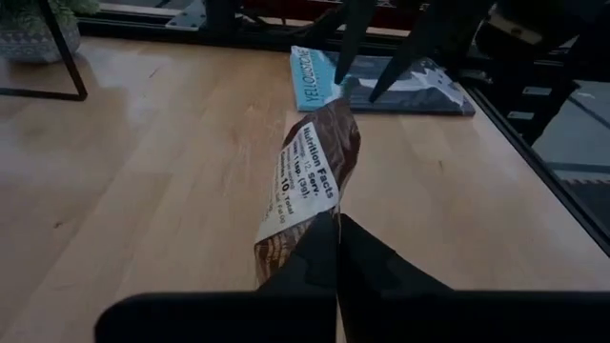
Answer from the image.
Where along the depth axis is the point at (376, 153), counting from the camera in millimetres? 296 millimetres
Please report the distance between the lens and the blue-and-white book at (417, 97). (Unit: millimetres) 380 millimetres
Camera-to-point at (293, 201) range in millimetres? 117 millimetres
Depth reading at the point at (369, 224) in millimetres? 230 millimetres
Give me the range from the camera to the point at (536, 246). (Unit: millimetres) 227 millimetres
